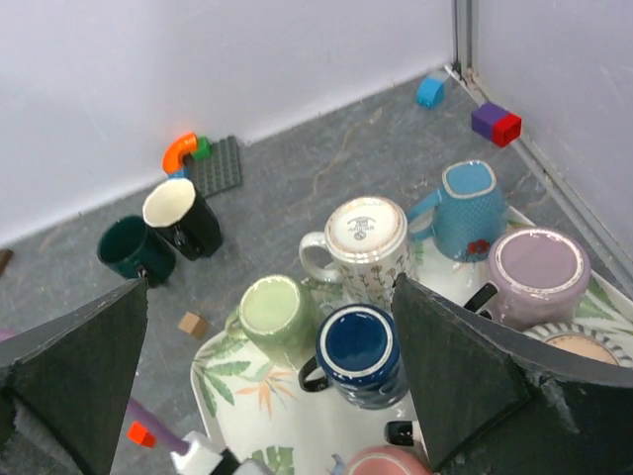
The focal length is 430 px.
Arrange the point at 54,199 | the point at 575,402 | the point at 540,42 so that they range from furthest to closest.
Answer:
the point at 54,199, the point at 540,42, the point at 575,402

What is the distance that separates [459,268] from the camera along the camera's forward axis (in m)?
0.523

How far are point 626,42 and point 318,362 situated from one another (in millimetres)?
402

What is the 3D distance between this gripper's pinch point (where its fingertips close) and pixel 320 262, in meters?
0.403

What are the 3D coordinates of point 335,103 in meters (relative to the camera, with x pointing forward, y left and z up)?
(0.764, -0.032, 0.237)

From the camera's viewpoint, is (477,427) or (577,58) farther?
(577,58)

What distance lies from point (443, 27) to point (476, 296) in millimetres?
495

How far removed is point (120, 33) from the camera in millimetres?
607

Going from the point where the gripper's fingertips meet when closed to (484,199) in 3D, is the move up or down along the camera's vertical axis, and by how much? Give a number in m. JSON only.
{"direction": "up", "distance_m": 0.056}

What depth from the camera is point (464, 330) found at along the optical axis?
0.098m

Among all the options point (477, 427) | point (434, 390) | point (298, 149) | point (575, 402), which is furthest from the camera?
point (298, 149)

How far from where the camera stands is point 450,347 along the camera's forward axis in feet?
0.339

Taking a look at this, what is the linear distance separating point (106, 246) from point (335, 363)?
1.352ft

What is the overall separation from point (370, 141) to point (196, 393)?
452 millimetres

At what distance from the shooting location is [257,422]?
1.583 ft

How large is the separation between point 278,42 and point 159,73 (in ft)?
0.647

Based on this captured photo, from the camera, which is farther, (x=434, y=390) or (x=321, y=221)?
(x=321, y=221)

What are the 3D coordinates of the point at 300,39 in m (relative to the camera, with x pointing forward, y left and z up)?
(0.677, 0.027, 0.315)

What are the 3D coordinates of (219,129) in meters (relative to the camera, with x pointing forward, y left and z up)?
(0.767, 0.179, 0.198)

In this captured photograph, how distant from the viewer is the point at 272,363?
51.8 centimetres

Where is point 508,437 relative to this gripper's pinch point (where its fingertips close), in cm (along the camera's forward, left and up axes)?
(-6.9, -5.1, -1.9)

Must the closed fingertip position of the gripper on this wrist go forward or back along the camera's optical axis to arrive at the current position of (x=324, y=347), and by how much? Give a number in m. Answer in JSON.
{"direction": "forward", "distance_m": 0.270}

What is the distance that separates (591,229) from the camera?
522 mm

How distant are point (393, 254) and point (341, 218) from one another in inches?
2.75

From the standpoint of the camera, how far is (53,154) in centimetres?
73.0

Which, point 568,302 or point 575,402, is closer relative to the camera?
point 575,402

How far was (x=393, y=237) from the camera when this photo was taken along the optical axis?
43.0 cm
